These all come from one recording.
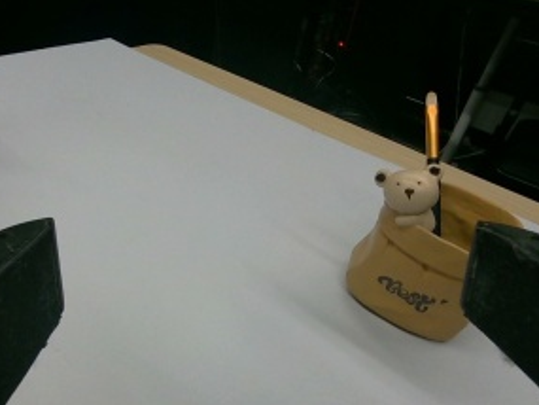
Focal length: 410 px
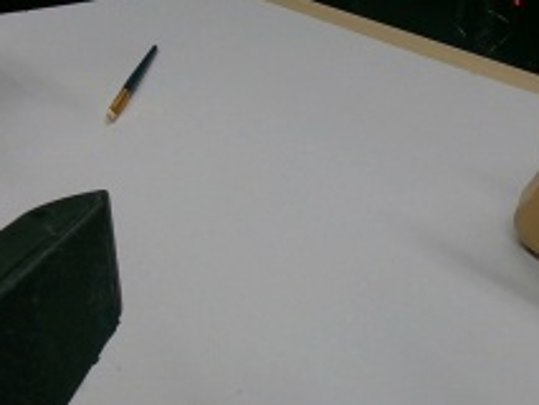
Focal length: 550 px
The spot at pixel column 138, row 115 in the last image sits 40.6 centimetres from the camera.
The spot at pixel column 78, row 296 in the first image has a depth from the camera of 24.9 centimetres.
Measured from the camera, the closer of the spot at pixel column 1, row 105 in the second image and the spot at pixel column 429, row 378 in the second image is the spot at pixel column 429, row 378 in the second image.
